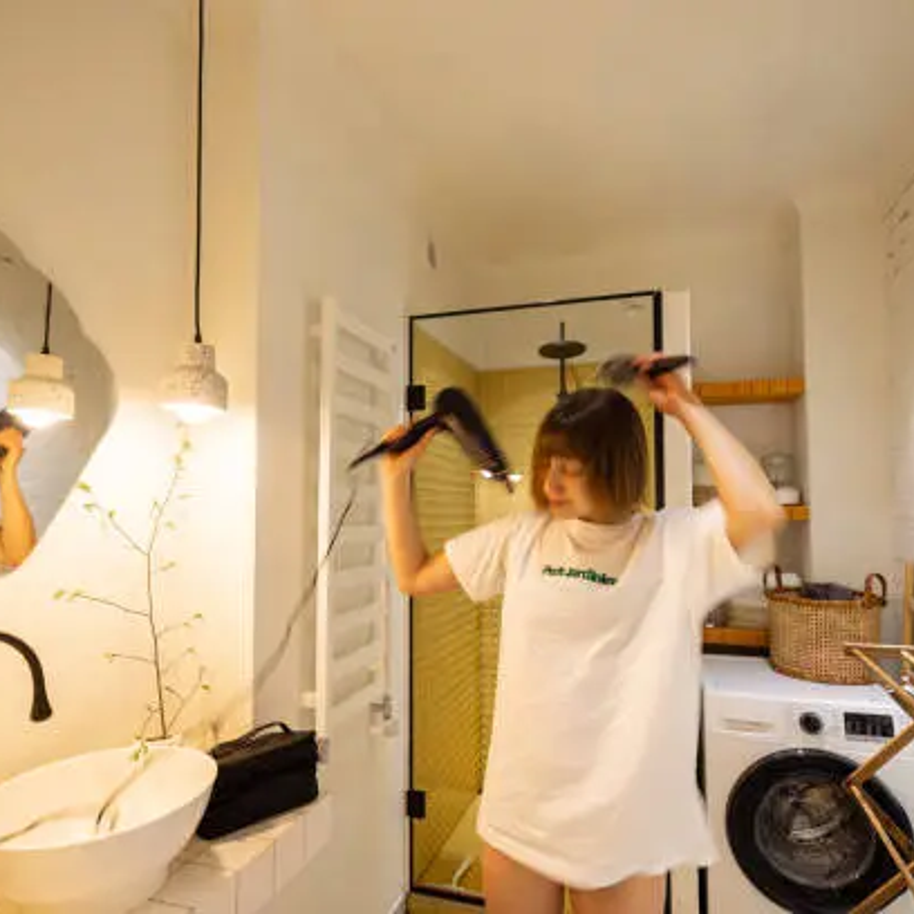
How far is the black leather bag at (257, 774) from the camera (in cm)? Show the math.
Opposite edges: (196, 829), (318, 782)
Actual size ≈ 24.0 cm
Apparent size = sqrt((318 - 196)^2 + (829 - 782)^2) = 131 px
Focal length ≈ 590 px
Depth = focal length * actual size / apparent size = 590 * 24.0 / 131 = 108.1 cm
